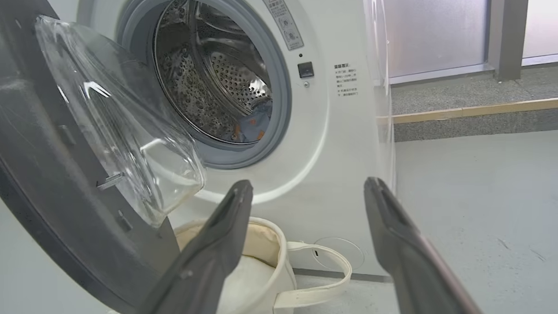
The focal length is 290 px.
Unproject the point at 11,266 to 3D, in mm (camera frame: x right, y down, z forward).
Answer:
(-999, 410, 1128)

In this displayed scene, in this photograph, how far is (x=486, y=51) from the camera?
1.106 metres

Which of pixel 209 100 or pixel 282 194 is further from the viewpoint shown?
pixel 209 100

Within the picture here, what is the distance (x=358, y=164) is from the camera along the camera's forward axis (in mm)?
473

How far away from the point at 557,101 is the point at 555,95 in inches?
1.13

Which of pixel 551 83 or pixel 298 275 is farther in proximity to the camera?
pixel 551 83

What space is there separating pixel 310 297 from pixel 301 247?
0.108 m

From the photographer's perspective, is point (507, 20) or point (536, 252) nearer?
point (536, 252)

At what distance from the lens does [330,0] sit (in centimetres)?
35.9

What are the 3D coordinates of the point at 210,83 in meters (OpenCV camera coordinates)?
(-0.214, -0.229, 0.904)

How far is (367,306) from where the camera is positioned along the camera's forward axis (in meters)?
0.592

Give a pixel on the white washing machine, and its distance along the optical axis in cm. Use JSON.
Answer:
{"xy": [323, 131], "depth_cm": 46.9}

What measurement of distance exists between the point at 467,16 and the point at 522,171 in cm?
67.1

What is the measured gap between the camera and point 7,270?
110.9cm

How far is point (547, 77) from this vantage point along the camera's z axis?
3.185 ft

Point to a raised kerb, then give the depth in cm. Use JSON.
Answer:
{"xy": [517, 108], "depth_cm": 91.3}

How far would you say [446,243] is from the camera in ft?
2.187

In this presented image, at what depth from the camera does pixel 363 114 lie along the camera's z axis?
1.390 ft

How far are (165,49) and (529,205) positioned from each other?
1015 millimetres

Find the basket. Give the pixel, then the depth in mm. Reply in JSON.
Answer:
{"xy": [257, 311], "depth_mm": 430}
